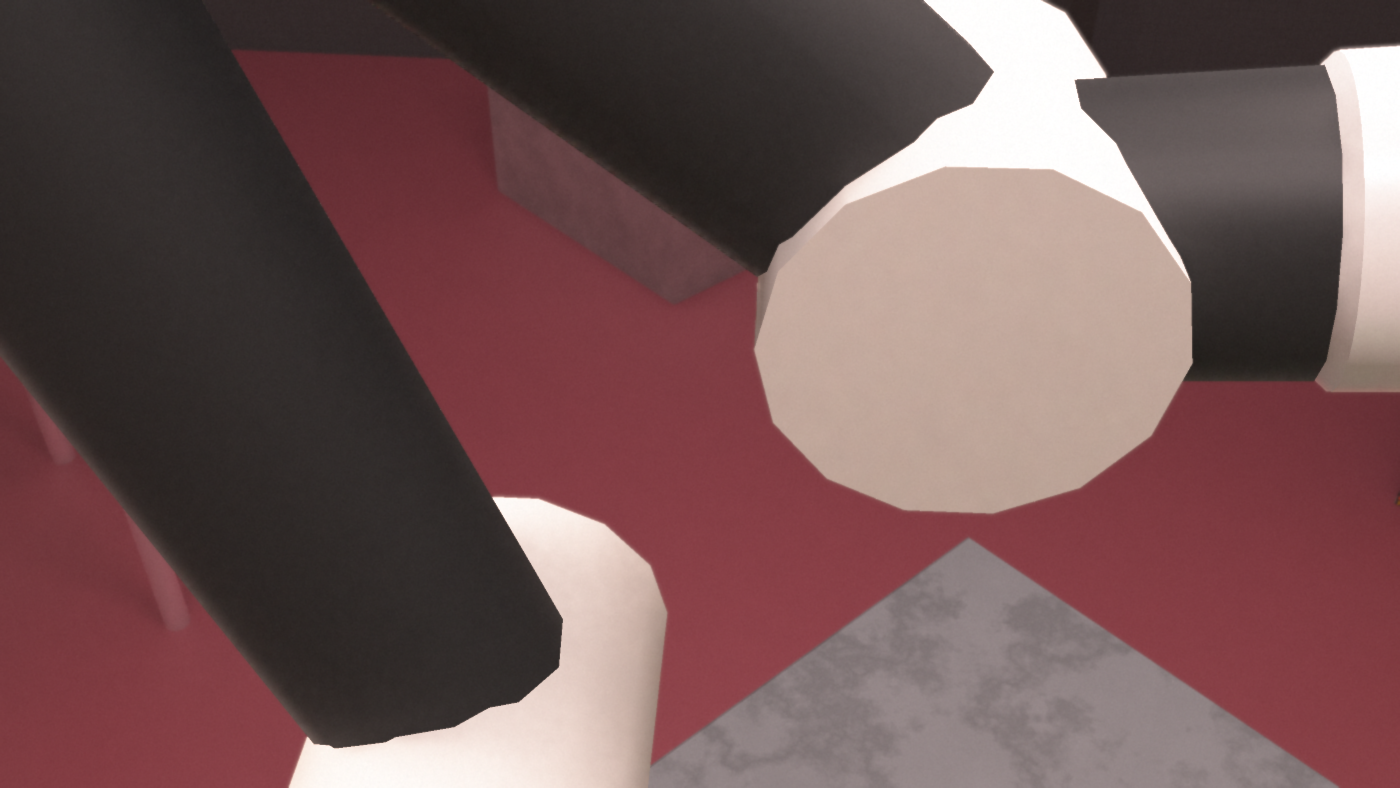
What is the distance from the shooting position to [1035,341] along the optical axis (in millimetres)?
244

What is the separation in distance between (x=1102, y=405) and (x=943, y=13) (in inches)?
3.45

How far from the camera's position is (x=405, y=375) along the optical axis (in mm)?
258

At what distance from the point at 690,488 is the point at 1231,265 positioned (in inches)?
59.62

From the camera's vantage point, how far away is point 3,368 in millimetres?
1944

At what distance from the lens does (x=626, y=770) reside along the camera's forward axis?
295 mm

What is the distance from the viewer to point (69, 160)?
200 mm

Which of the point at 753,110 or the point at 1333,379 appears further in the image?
the point at 1333,379

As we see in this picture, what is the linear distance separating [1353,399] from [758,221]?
1893 millimetres

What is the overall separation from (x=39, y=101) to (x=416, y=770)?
144 mm

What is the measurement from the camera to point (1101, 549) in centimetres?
165.6

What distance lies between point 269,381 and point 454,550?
5.6 centimetres

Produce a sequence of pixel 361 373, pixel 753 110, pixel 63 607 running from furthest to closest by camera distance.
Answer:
pixel 63 607 → pixel 361 373 → pixel 753 110

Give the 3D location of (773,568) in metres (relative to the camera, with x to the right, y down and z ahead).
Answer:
(0.090, 0.213, 1.628)

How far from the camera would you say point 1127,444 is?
25.7cm

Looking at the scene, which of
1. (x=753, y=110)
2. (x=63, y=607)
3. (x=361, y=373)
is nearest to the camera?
(x=753, y=110)

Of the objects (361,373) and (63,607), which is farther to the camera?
(63,607)

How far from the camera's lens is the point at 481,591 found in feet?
0.896

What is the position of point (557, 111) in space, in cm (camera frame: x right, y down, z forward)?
(-2.4, -4.8, 22.7)

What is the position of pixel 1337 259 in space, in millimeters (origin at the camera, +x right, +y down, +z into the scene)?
(112, -24, 234)

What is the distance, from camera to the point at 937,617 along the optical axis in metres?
0.560

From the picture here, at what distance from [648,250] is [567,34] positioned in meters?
1.860

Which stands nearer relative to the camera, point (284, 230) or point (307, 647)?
point (284, 230)
